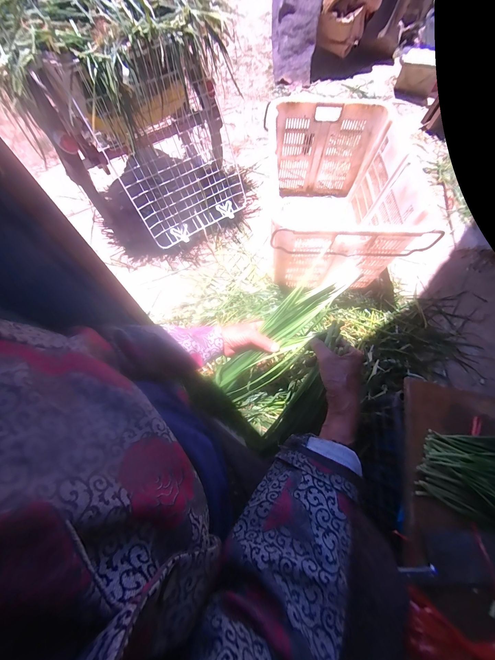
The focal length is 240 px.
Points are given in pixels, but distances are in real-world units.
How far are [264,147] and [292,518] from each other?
5.553 feet

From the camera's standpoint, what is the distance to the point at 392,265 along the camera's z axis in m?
1.074

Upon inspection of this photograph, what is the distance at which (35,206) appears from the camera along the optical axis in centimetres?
26.0

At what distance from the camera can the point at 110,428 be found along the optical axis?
0.202 metres

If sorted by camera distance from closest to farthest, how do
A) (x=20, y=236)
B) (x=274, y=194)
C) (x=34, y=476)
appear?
(x=34, y=476) < (x=20, y=236) < (x=274, y=194)

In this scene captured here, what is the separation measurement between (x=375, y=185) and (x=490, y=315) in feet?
2.495

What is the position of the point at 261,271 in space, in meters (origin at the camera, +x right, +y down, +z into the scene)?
(0.060, -0.261, 1.047)

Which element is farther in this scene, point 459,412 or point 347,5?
point 347,5

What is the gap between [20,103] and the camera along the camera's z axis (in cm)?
63.6

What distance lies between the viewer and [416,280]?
1064 millimetres

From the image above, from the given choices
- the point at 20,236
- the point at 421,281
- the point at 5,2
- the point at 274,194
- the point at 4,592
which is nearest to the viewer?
the point at 4,592

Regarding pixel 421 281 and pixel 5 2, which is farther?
pixel 421 281

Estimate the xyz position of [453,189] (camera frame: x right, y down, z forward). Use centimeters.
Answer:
(110.0, -74.8, 126.0)

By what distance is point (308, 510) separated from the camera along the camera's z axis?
0.264 metres

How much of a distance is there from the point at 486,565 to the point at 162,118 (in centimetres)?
144.6

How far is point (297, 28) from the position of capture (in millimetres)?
1620

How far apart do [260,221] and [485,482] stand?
3.898 ft

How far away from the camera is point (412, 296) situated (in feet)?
3.376

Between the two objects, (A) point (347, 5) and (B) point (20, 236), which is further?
(A) point (347, 5)

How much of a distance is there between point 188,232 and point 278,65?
71.57 inches

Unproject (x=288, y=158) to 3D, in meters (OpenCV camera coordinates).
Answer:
(0.196, -0.819, 1.129)

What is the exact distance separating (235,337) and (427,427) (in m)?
0.484

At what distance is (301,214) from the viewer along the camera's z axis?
1.200m
